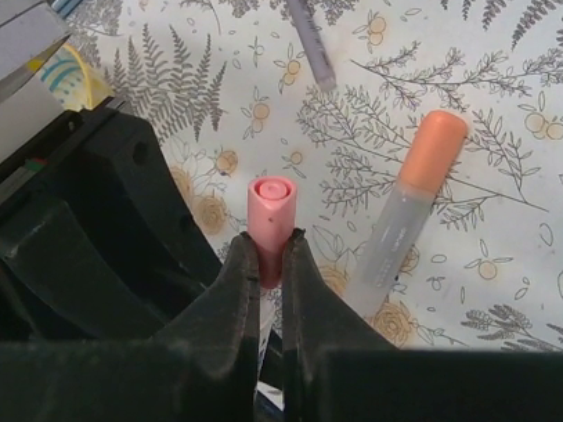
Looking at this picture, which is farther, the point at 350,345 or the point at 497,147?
the point at 497,147

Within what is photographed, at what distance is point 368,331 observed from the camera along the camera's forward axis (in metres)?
0.086

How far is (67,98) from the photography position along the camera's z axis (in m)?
0.455

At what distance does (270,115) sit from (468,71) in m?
0.129

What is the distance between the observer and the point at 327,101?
12.99 inches

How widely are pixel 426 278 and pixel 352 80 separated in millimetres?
122

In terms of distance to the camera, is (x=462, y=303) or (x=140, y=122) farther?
(x=462, y=303)

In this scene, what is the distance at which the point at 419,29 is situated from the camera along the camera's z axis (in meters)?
0.296

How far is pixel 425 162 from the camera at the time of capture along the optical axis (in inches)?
10.81

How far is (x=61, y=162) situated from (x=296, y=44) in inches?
8.57

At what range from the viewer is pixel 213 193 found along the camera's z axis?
0.384 m

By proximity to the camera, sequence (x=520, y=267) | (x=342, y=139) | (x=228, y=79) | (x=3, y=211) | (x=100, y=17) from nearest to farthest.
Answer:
(x=3, y=211)
(x=520, y=267)
(x=342, y=139)
(x=228, y=79)
(x=100, y=17)

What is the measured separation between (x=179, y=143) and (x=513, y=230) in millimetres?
241

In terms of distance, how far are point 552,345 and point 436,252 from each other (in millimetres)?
70

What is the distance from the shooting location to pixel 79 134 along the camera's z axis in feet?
0.551

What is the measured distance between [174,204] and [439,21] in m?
0.188

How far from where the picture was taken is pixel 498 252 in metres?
0.274

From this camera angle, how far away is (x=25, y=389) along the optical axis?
0.034 metres

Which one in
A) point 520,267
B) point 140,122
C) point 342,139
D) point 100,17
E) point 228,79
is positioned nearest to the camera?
point 140,122

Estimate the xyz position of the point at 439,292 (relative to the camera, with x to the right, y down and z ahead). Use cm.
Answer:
(8.4, 4.3, 29.2)

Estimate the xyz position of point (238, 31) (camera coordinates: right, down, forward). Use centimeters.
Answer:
(-3.0, -12.5, 37.0)

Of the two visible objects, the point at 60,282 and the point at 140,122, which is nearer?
the point at 60,282

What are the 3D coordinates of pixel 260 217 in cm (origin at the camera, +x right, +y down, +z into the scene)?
(-0.5, 0.2, 13.4)
